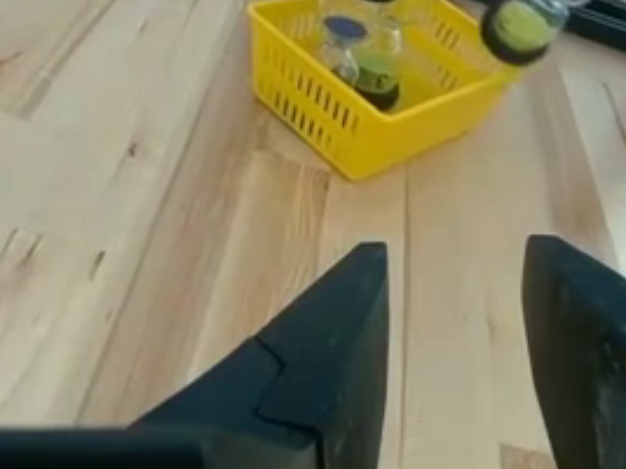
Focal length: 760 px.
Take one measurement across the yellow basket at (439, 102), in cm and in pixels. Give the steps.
Actual size ≈ 15.6 cm
Opposite edges: (256, 91), (516, 74)
Size in the image = sqrt((516 - 256)^2 + (91 - 74)^2) = 261 px
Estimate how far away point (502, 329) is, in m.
0.37
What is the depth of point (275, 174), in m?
0.41
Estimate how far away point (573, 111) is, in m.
0.58
